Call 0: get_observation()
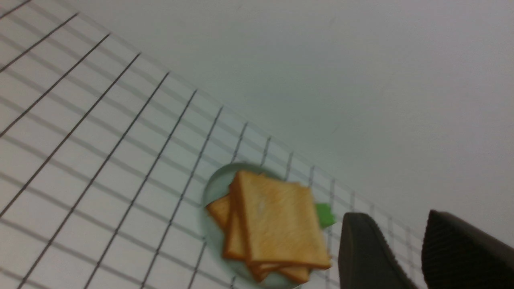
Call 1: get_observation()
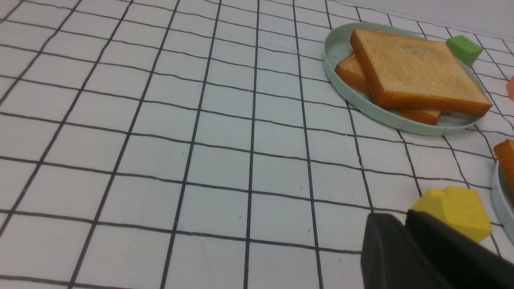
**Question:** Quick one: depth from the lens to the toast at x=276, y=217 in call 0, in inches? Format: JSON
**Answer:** {"result_in": 18.7}

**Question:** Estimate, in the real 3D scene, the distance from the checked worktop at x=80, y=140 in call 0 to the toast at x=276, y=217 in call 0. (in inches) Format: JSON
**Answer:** {"result_in": 10.1}

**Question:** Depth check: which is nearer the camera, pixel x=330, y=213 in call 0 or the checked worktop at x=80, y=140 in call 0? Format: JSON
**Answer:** {"result": "checked worktop at x=80, y=140 in call 0"}

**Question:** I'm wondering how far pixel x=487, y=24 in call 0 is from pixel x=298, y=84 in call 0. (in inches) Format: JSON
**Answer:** {"result_in": 9.8}

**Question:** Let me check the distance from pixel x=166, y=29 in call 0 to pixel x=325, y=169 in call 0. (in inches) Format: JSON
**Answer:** {"result_in": 14.1}

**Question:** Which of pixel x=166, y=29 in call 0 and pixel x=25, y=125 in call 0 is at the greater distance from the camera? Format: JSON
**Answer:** {"result": "pixel x=166, y=29 in call 0"}

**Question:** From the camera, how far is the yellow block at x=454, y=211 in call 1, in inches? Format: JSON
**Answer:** {"result_in": 9.5}

